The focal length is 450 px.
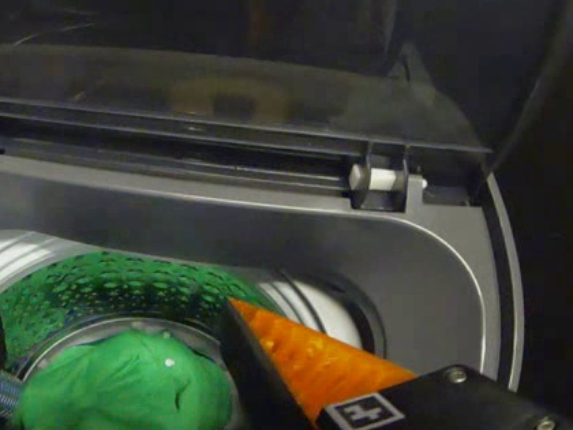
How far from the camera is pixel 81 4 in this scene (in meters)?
0.158

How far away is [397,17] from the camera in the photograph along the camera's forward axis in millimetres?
174

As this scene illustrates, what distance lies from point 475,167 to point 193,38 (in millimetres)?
176

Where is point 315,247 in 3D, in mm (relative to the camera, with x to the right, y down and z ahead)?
(17, 21, 250)

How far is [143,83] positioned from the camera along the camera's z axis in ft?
0.656

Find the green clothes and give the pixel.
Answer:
(122,410)

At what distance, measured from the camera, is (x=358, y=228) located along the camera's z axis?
23.7cm

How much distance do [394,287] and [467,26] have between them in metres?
0.158

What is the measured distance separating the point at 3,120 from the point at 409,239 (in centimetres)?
24.2

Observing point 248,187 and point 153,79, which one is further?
point 248,187

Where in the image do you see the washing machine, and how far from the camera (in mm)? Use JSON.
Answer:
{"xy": [408, 273], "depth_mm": 245}

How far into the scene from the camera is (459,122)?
0.223 metres

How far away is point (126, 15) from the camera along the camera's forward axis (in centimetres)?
16.5

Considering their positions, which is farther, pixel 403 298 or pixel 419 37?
pixel 403 298

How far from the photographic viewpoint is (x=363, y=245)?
24.6 cm

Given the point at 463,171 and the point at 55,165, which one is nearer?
the point at 55,165

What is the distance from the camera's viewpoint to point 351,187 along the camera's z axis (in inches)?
9.28

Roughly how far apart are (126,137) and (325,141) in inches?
4.17

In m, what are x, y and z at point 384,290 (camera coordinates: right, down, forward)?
(0.059, 0.051, 0.257)
